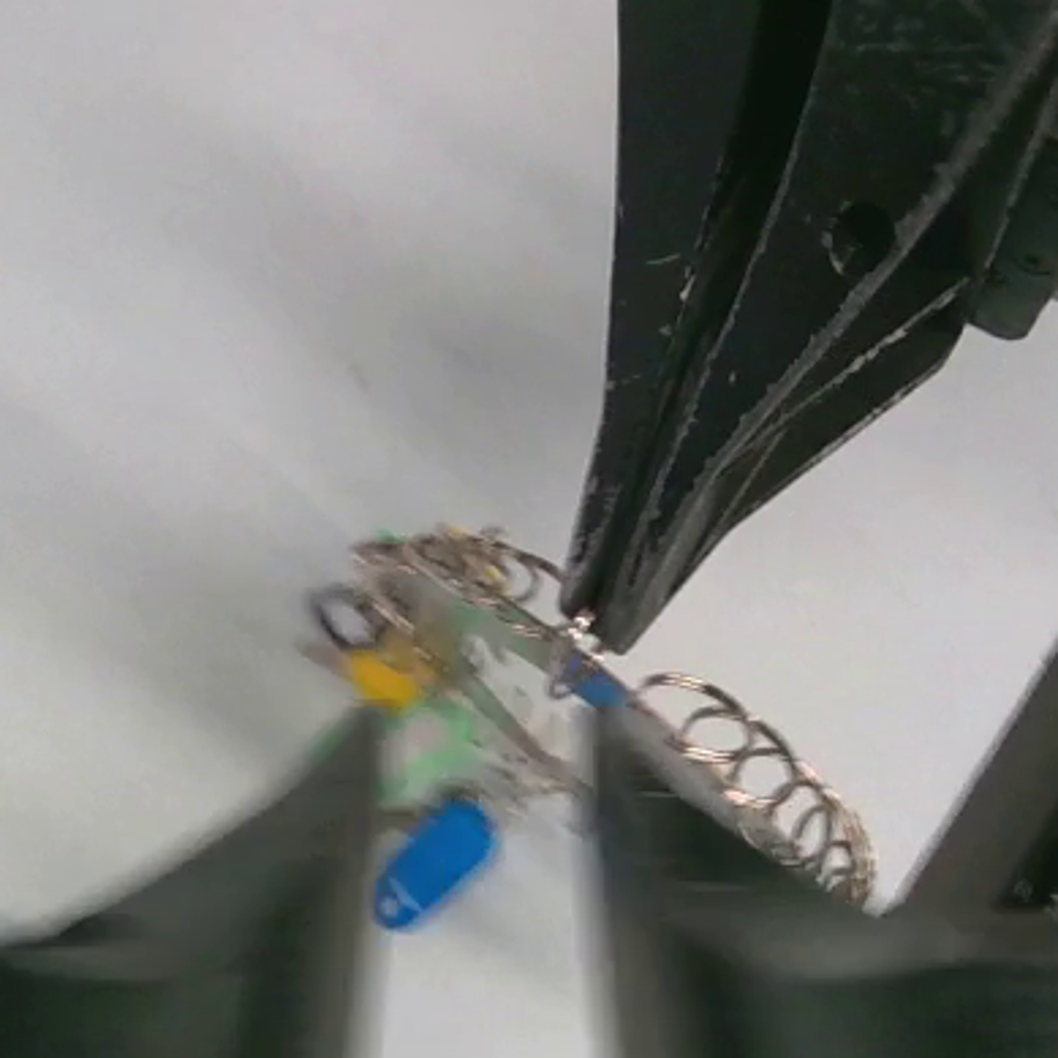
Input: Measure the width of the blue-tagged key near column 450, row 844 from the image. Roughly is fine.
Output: 2 cm
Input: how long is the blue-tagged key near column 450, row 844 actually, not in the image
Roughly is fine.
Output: 5 cm
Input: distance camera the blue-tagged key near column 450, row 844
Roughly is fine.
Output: 33 cm
